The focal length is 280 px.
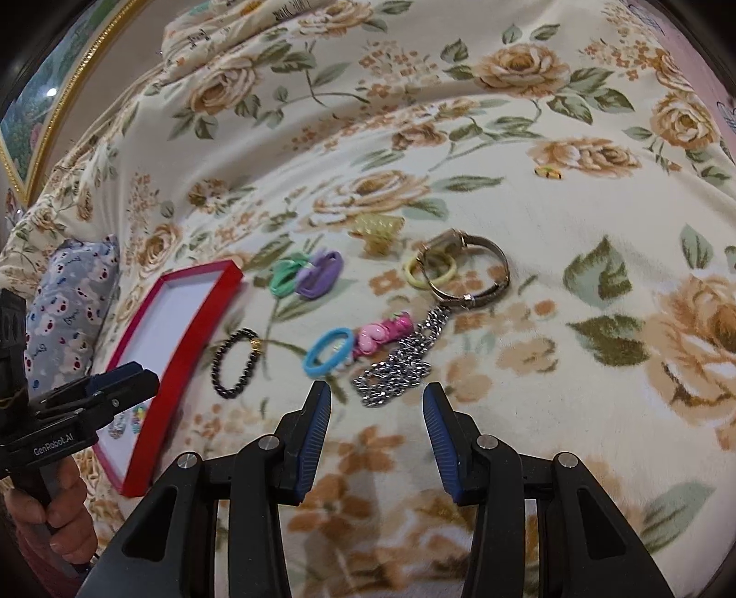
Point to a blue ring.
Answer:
[328,352]

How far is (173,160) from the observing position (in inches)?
17.32

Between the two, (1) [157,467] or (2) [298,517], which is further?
(1) [157,467]

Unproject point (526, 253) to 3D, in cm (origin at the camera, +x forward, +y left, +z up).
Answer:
(18.1, -11.1, 4.5)

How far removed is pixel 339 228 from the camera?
289mm

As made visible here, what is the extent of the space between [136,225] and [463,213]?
0.755m

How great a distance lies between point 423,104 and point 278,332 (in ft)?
1.512

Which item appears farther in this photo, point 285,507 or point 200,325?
point 200,325

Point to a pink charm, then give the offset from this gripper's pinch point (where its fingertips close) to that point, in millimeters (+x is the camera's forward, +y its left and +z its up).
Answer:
(384, 334), offset (54, -6, 25)

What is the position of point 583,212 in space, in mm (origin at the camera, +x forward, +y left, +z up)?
(179, -176, 87)

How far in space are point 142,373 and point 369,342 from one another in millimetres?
161

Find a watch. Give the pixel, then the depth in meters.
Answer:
[469,267], 0.197 meters

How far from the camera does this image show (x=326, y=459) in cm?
14.3

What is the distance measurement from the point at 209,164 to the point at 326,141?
25.9 centimetres

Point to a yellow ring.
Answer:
(430, 272)

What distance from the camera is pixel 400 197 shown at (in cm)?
28.0

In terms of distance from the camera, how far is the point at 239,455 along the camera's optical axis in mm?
69

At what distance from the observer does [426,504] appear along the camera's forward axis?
0.355 feet

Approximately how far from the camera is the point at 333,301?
23.0cm

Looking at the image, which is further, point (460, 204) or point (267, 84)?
point (267, 84)

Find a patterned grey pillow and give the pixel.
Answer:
(65, 299)

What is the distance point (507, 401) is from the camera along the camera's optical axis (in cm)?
12.8

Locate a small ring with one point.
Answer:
(549, 171)
